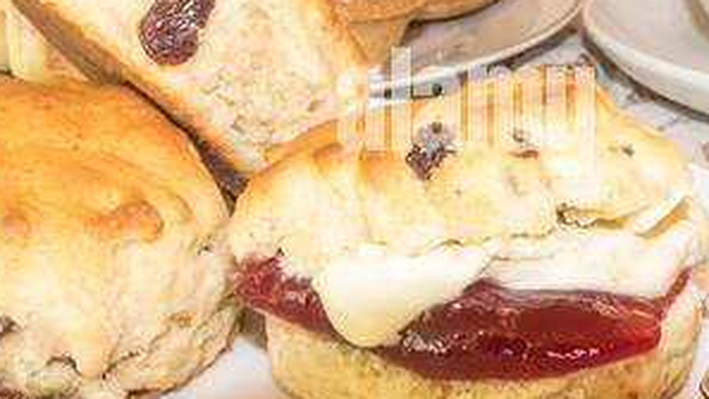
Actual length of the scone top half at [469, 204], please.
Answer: 73mm.
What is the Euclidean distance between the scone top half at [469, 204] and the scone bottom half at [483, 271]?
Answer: 11mm.
